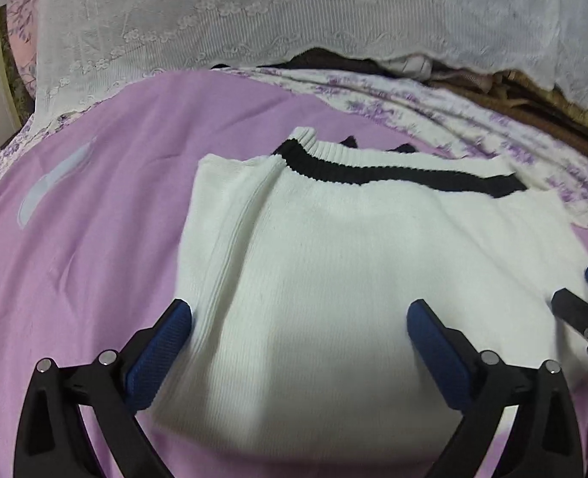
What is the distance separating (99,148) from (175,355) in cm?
31.4

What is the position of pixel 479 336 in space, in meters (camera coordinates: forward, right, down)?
(0.109, 0.099, 0.053)

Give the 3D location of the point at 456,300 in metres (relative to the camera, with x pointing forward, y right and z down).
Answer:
(0.125, 0.091, 0.036)

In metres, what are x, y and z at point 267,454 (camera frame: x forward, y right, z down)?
(0.080, -0.011, 0.087)

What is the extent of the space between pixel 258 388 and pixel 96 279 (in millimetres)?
131

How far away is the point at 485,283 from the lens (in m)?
0.129

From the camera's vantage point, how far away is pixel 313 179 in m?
0.205

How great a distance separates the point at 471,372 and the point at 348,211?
0.138 metres

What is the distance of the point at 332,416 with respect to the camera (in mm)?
91

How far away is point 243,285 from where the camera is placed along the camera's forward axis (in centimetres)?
14.0

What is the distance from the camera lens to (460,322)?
11.7 centimetres

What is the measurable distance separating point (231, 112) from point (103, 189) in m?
0.187

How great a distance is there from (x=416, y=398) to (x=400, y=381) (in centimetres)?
1.1

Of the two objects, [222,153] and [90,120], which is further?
[90,120]

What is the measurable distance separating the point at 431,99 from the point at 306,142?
259 mm

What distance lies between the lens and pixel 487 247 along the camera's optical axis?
150mm

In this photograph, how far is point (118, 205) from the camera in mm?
188

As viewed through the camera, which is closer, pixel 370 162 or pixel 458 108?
pixel 370 162

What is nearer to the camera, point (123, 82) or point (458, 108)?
point (458, 108)

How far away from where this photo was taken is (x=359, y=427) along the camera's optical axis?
8.6 cm

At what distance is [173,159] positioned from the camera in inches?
9.12

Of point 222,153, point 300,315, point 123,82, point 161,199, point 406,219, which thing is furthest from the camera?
point 123,82

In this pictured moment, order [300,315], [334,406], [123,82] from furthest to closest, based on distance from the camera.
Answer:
[123,82], [300,315], [334,406]
